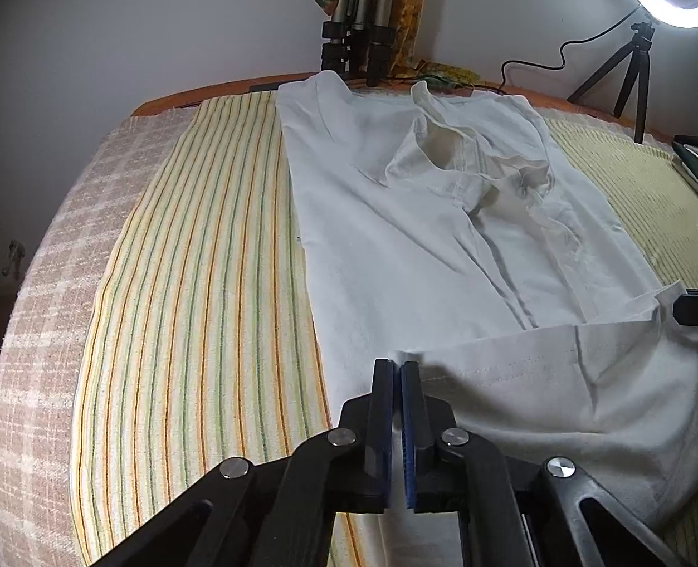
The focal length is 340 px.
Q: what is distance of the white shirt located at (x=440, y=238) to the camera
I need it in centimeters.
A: The white shirt located at (x=440, y=238) sits 17.9cm from the camera.
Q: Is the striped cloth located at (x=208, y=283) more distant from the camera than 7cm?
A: Yes.
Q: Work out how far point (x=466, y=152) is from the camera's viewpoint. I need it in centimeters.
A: From the viewpoint of this photo, point (x=466, y=152) is 21.5cm away.
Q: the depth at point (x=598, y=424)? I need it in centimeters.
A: The distance between the camera and point (x=598, y=424) comes out to 11.7cm.
